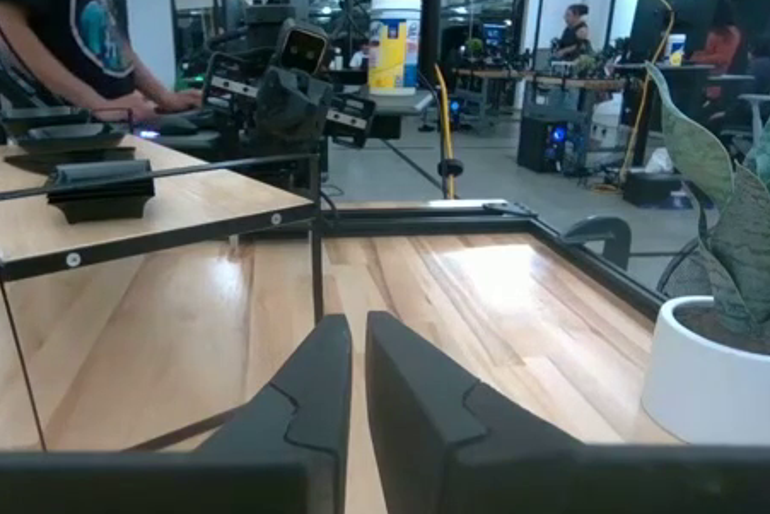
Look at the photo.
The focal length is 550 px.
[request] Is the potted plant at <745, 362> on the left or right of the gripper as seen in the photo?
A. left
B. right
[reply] B.
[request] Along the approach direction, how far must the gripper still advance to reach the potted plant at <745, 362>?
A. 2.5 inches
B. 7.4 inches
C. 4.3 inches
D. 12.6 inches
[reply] B.
